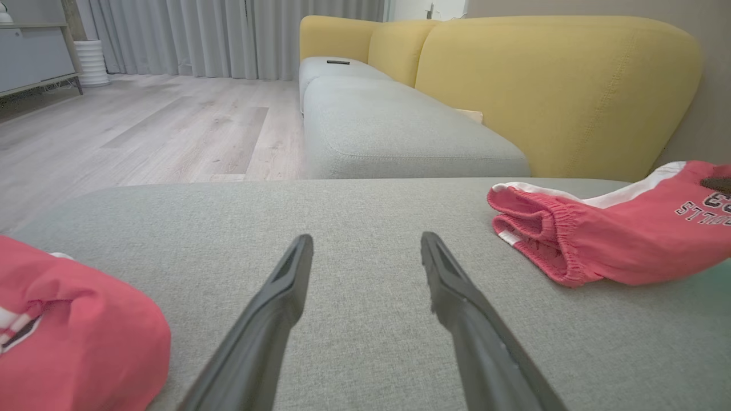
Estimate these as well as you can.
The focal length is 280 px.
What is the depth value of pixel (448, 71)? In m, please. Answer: ~1.23 meters
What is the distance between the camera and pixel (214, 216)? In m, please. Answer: ~0.30 meters
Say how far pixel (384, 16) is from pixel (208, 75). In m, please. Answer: ~2.14 meters
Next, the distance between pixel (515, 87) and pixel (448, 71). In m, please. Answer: ~0.47 meters
